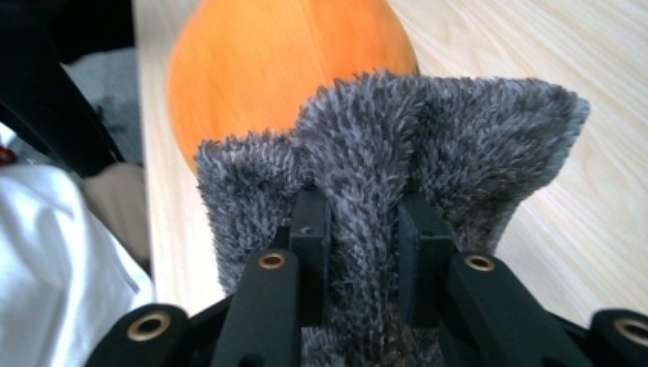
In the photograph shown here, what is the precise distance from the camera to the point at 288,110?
11.4 centimetres

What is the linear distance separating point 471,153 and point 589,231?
0.12 m

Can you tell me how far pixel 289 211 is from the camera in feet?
0.31

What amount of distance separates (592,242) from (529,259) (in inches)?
1.24

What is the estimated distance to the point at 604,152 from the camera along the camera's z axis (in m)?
0.18

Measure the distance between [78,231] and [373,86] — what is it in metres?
0.29

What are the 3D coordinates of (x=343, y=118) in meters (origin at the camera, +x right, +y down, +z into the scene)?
(0.005, -0.016, 0.081)

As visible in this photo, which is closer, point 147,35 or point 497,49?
point 497,49

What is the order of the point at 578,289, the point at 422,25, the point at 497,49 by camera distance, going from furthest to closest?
the point at 422,25
the point at 497,49
the point at 578,289

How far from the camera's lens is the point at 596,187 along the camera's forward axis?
17.4 cm

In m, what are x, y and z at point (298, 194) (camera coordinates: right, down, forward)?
(-0.007, 0.003, 0.090)

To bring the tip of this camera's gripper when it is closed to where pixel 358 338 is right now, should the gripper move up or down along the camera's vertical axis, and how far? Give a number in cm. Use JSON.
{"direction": "down", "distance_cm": 3.1}

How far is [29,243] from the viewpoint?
9.57 inches

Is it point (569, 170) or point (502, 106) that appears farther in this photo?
point (569, 170)

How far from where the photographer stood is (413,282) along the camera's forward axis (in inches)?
2.92

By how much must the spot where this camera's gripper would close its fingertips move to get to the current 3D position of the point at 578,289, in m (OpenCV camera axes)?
(0.107, 0.040, 0.038)

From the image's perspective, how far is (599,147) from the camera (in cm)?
18.5

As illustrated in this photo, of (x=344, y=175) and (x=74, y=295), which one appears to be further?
(x=74, y=295)

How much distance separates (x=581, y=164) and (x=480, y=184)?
0.14 m

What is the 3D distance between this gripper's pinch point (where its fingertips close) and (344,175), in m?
0.03

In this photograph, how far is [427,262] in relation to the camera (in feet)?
0.24

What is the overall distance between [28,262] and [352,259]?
0.857 ft

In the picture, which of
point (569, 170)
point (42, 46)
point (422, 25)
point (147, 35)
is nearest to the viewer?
point (569, 170)

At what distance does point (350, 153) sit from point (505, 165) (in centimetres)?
4.2

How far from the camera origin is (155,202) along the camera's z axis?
211mm

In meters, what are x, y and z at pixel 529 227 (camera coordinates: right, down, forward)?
(0.105, 0.022, 0.168)

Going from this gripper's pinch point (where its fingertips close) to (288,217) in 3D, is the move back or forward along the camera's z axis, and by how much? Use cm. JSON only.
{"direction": "back", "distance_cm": 1.9}
